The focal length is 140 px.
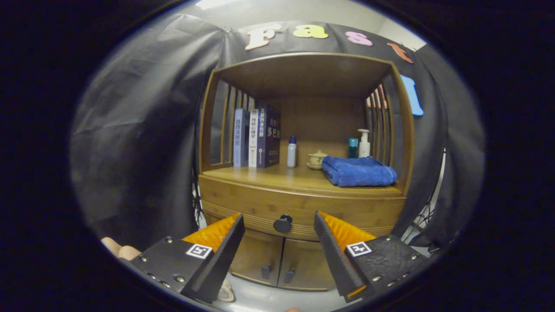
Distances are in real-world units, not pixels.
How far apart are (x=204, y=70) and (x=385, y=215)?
1.13 m

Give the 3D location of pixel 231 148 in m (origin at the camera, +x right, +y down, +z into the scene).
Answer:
(-0.190, -0.058, 0.535)

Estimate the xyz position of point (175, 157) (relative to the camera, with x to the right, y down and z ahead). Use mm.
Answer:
(-533, -25, 581)

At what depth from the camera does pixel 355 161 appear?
399 mm

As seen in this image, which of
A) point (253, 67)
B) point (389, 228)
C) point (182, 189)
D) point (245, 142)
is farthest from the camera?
point (182, 189)

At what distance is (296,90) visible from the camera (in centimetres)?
54.1

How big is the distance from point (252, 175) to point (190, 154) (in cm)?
48.5

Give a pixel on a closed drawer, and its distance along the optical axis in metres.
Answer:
(304,203), 0.289 metres

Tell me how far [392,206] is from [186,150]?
0.89 m

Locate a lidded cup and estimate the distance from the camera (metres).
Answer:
[317, 159], 0.525 metres

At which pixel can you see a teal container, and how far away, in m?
(353, 147), 0.512 m

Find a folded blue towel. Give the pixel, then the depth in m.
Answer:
(357, 170), 0.300 m

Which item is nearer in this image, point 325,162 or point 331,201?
point 331,201

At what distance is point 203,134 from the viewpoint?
376mm

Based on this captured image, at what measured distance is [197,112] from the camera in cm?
66.9

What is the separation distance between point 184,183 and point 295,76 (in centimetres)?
77.4

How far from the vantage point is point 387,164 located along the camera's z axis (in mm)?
346

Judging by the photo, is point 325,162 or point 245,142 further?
point 245,142

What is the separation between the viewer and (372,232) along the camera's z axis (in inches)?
9.94

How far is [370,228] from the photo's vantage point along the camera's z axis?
0.25 metres

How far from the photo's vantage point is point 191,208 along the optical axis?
2.159ft

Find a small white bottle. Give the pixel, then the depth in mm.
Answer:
(292, 153), 564 mm
